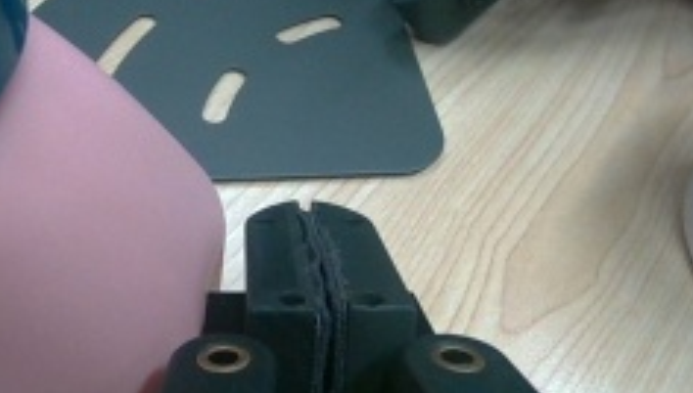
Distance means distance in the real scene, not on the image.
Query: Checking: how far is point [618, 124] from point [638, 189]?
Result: The distance is about 2.7 cm.
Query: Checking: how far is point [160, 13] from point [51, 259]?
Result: The distance is about 16.1 cm.
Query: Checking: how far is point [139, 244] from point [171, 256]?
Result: The distance is about 0.8 cm.
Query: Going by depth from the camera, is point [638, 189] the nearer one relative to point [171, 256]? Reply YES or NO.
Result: NO
